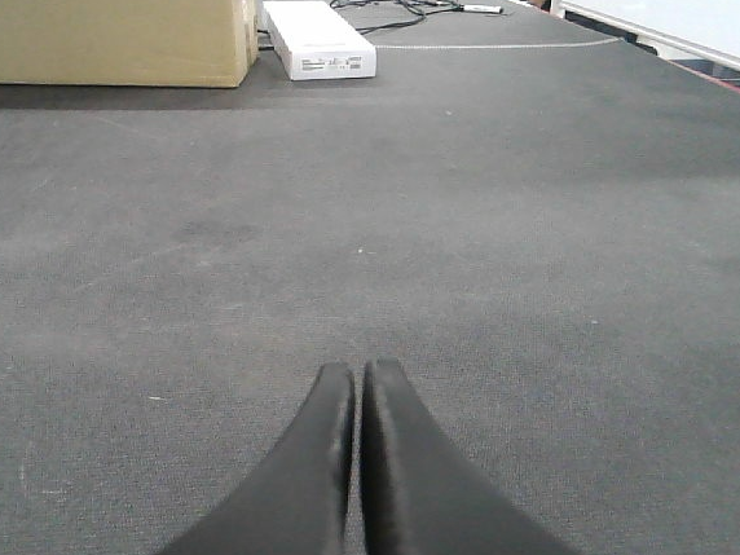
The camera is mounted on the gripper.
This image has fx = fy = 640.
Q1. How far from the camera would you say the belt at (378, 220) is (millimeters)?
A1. 566 mm

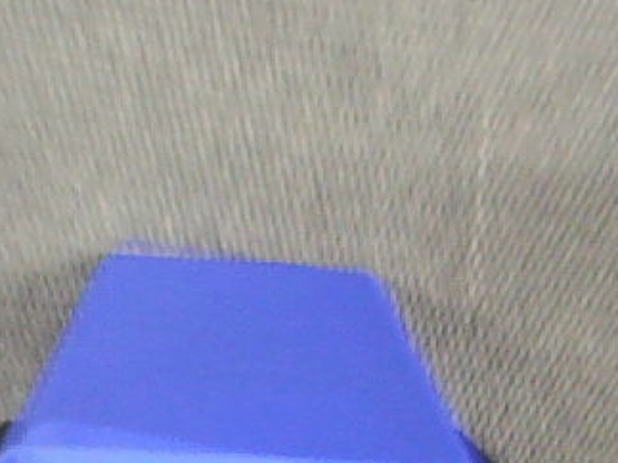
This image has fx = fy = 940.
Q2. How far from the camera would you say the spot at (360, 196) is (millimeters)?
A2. 160 mm

